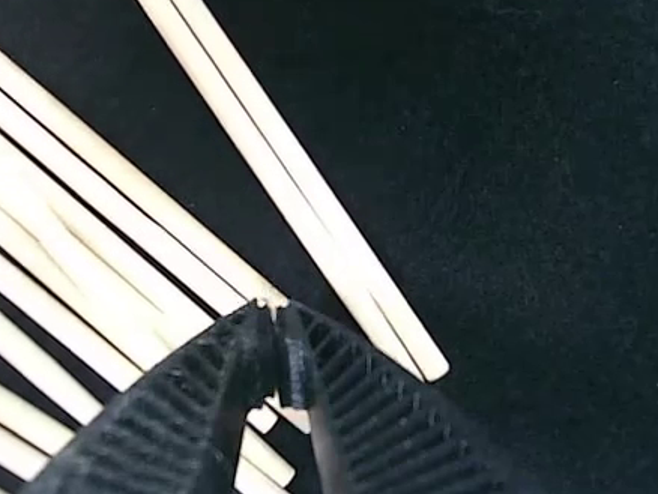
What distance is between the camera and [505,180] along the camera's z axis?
0.15 meters

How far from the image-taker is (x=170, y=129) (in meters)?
0.15

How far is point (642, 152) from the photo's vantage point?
0.511 feet

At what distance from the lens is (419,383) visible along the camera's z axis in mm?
108

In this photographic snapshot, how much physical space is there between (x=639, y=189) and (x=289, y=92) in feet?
0.27

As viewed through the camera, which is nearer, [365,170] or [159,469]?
[159,469]

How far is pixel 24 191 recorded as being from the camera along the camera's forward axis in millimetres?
143

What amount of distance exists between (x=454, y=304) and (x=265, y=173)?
50mm

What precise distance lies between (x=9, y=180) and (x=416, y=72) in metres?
0.09

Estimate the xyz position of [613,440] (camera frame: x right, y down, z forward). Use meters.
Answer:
(0.063, 0.043, 0.152)

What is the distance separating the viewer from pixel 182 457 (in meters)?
0.09

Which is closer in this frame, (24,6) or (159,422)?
(159,422)

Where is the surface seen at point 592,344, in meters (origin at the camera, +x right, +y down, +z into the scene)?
(0.059, 0.022, 0.153)

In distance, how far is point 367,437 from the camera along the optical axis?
9.7cm

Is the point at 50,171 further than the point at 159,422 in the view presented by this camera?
Yes

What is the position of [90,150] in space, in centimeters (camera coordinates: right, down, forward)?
(-5.0, -2.0, 14.4)

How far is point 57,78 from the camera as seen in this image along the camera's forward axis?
0.478ft

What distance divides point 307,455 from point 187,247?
0.169 ft

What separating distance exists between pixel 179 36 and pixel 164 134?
0.02 meters

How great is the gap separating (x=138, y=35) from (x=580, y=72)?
99mm

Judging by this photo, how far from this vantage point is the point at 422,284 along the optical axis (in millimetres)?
150
